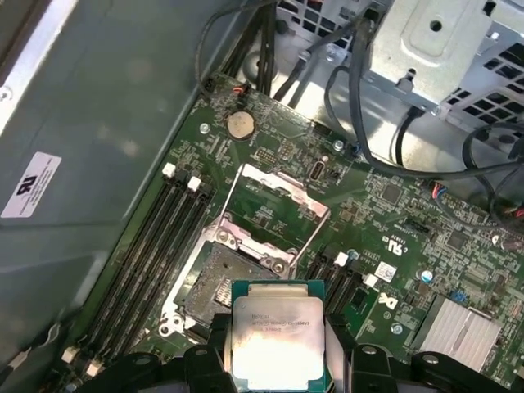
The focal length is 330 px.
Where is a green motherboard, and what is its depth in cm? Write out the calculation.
Pixel: (394, 261)
Endpoints: (128, 225), (504, 245)
Apparent size = √((504 − 128)² + (245 − 225)²) = 377 px
Actual size ≈ 27.8 cm
Depth = focal length × actual size / apparent size = 330 × 27.8 / 377 = 24.3 cm
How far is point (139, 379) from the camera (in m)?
0.096
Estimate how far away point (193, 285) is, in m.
0.237
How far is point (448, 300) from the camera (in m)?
0.230
